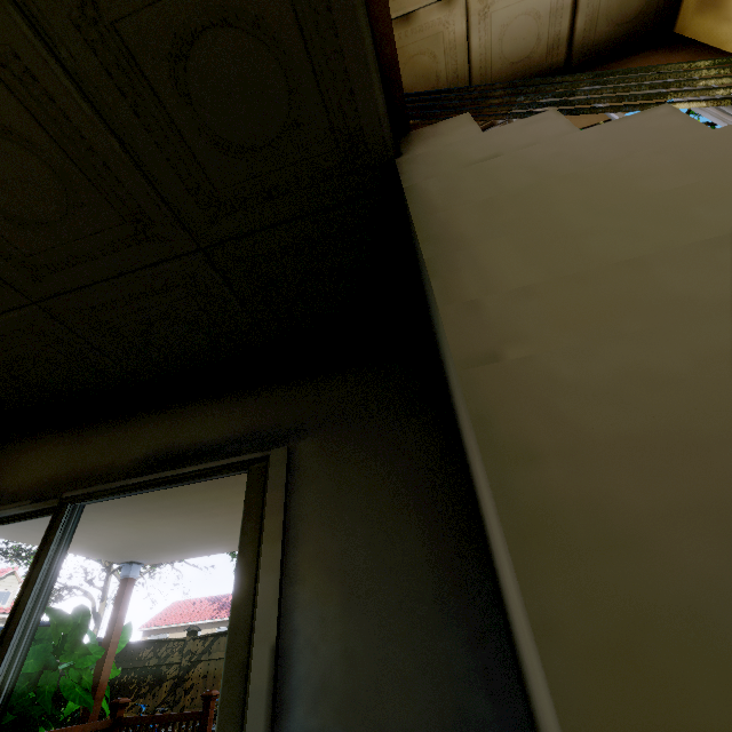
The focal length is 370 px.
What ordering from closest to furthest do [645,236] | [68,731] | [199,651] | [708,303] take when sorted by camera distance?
[708,303], [645,236], [68,731], [199,651]

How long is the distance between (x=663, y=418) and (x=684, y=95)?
1382 mm

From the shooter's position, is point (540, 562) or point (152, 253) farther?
point (152, 253)

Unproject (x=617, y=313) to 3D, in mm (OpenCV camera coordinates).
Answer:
(548, -114, 799)

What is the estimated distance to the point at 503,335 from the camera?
33.4 inches

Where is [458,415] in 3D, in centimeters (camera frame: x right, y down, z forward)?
(34, 18, 133)

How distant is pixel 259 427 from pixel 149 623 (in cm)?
6103

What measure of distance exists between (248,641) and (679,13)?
238 inches

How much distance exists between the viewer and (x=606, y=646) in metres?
0.50

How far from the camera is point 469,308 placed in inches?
36.4

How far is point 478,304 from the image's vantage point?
924mm

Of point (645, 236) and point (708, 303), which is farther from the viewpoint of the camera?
point (645, 236)

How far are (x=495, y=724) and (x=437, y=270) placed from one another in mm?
1457

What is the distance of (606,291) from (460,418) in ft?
1.80

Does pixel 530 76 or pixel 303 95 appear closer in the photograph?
pixel 303 95

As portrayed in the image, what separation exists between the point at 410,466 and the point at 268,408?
3.13ft

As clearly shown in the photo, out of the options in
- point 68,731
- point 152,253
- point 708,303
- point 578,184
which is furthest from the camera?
point 68,731

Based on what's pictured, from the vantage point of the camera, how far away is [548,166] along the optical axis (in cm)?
118

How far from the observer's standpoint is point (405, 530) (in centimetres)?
161

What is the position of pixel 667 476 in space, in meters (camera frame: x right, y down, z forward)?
(0.49, 0.18, 0.60)

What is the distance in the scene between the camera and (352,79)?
1294 millimetres

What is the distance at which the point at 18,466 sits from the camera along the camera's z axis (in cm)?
255

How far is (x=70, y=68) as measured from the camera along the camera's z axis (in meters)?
1.21
